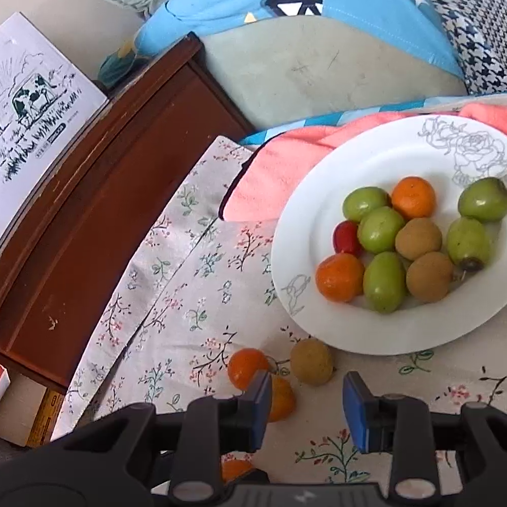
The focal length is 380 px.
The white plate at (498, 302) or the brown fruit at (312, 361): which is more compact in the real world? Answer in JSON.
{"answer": "brown fruit"}
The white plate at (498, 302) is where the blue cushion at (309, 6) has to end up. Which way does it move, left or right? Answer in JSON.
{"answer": "right"}
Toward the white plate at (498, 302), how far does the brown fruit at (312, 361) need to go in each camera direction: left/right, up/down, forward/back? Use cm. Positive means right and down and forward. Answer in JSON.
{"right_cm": 10.0, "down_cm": -3.6, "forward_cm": -3.6}
